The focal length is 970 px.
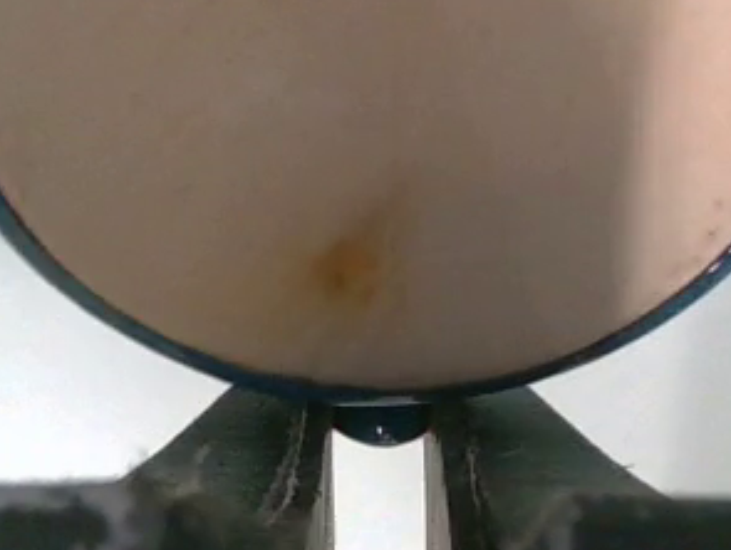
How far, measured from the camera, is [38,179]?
0.263 feet

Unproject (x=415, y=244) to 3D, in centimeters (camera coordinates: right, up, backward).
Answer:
(0.4, 0.3, -8.4)

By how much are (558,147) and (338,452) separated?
12.1 cm

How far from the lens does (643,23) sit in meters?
0.07

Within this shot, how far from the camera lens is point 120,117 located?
0.08 metres

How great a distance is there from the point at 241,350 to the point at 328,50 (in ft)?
0.10

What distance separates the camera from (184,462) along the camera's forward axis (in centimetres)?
8.5

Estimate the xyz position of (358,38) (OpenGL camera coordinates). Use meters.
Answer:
(-0.001, 0.018, -0.073)

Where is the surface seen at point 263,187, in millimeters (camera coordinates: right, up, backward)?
(-8, 7, -81)

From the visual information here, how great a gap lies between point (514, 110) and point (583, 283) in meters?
0.02

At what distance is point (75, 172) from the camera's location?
0.261 ft

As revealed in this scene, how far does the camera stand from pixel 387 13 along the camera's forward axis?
2.82 inches

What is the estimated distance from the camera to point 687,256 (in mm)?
85

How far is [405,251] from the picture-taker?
8.5 centimetres

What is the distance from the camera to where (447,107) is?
76mm

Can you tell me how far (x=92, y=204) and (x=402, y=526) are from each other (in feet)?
0.45

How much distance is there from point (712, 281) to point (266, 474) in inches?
1.70
